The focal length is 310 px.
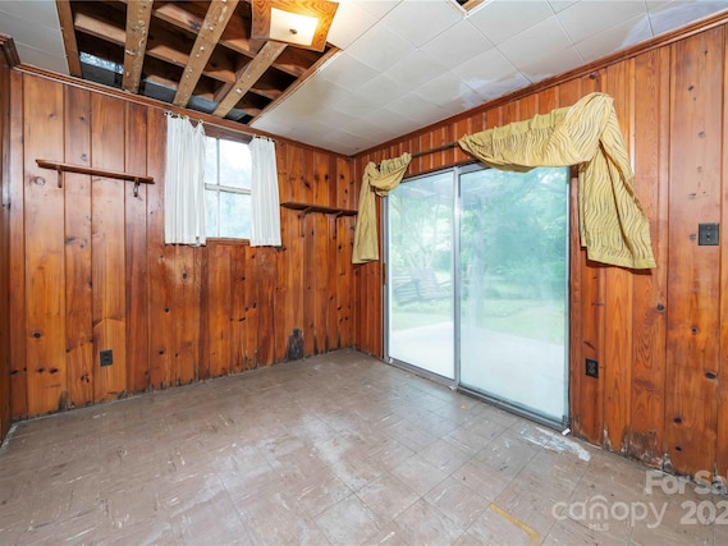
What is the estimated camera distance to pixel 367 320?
12.7 feet

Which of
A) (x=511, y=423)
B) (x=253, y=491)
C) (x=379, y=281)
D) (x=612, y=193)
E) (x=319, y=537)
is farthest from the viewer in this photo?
(x=379, y=281)

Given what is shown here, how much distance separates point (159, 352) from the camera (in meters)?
2.75

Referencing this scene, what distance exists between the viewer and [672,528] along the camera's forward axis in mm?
1379

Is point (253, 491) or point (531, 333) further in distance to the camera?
point (531, 333)

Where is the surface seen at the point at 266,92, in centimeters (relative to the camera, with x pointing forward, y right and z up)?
(254, -80, 148)

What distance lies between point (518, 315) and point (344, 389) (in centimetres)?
164

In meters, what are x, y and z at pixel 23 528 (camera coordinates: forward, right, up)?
(1.38, -1.50, -1.13)

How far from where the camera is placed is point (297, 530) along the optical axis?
1.37 m

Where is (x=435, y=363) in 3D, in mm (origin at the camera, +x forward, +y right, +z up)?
(3098, 727, -920)

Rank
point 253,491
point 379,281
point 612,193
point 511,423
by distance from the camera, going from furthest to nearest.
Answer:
point 379,281 > point 511,423 > point 612,193 > point 253,491

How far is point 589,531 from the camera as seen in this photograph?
1359 mm

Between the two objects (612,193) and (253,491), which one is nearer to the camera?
(253,491)

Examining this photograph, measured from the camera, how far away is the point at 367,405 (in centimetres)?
252

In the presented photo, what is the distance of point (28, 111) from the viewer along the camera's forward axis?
2.23 m

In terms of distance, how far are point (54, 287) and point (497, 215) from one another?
3452 millimetres

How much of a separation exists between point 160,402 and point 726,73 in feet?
14.0

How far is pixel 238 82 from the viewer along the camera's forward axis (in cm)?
235

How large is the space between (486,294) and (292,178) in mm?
2435

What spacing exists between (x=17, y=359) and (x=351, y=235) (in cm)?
313

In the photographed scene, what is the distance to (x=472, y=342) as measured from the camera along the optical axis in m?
2.74

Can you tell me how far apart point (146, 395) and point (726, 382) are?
395cm

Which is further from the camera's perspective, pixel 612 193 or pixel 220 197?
pixel 220 197
